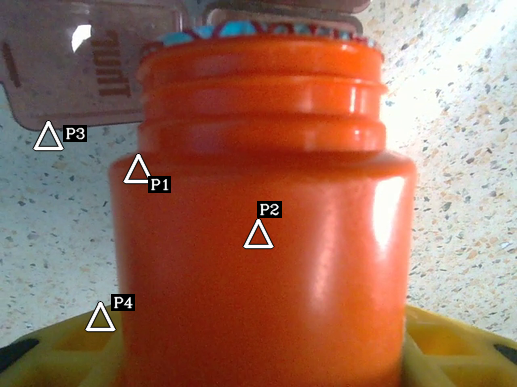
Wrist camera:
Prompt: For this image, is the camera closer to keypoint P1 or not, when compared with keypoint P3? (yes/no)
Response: Yes.

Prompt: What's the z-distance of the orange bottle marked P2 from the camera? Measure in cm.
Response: 4.6

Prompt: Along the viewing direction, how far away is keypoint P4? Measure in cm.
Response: 7.1

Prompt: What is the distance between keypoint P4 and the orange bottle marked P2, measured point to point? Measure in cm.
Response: 4.9

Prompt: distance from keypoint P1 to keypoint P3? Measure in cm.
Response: 8.3

